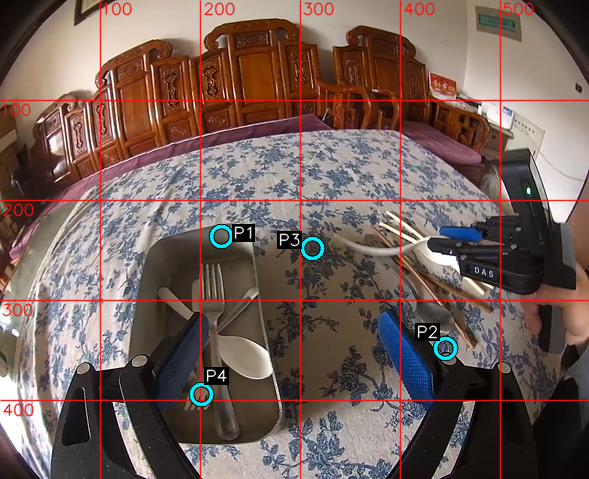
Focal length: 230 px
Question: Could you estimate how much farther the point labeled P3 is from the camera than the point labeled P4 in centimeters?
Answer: Around 12.6 centimeters

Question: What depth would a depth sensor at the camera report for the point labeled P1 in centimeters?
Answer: Around 24.4 centimeters

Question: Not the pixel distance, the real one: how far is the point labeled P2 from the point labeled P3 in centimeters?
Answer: Around 19.9 centimeters

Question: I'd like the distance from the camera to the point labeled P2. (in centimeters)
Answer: Around 18.1 centimeters

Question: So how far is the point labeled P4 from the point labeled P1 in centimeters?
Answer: Around 16.6 centimeters

